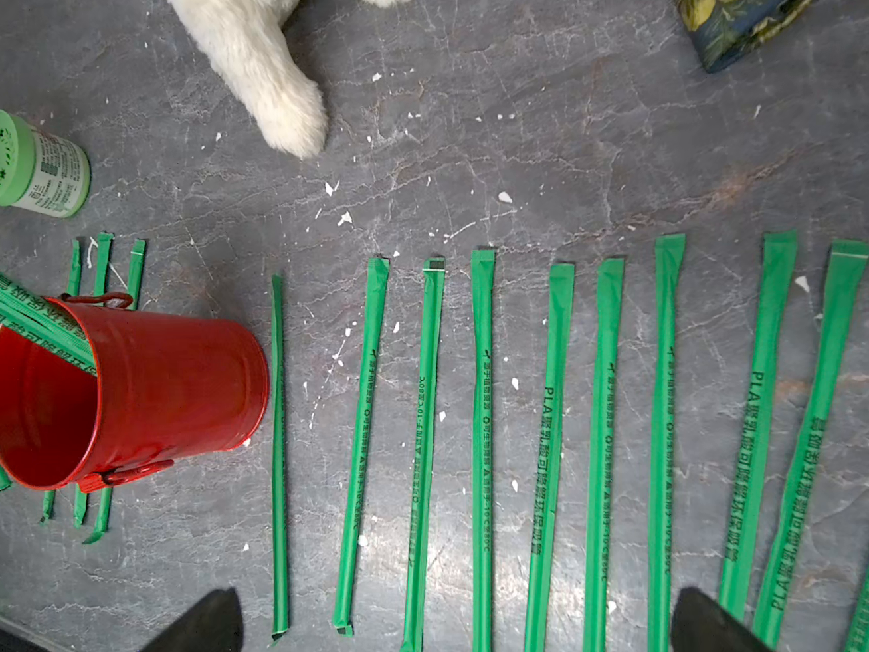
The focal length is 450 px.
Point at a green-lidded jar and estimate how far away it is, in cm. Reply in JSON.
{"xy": [28, 167], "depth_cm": 34.4}
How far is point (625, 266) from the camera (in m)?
0.248
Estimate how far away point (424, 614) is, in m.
0.282
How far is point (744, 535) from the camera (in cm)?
22.5
